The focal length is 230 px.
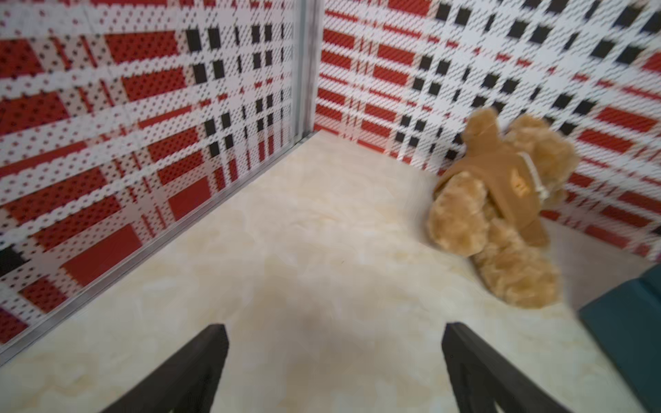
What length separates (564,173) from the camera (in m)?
0.324

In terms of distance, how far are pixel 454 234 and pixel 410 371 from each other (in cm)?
13.9

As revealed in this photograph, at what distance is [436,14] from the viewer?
37.3 centimetres

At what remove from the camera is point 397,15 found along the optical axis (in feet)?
1.288

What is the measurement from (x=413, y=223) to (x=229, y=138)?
0.322 m

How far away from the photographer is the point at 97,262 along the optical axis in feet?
0.860

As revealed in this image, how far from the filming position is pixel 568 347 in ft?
0.819

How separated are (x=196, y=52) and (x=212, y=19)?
0.044m

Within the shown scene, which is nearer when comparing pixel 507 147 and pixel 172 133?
pixel 172 133

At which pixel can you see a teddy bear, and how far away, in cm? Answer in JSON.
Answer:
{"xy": [500, 221], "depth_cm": 29.5}

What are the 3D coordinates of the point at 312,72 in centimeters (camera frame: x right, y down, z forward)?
(-3.8, -26.3, 49.3)

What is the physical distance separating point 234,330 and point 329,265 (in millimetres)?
117

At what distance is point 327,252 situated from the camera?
29.2 centimetres

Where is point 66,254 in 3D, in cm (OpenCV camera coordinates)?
(-26.7, 4.8, 23.3)

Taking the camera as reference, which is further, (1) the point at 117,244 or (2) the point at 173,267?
(1) the point at 117,244

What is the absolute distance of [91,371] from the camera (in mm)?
184

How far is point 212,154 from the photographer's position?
0.361 meters

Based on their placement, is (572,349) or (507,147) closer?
(572,349)
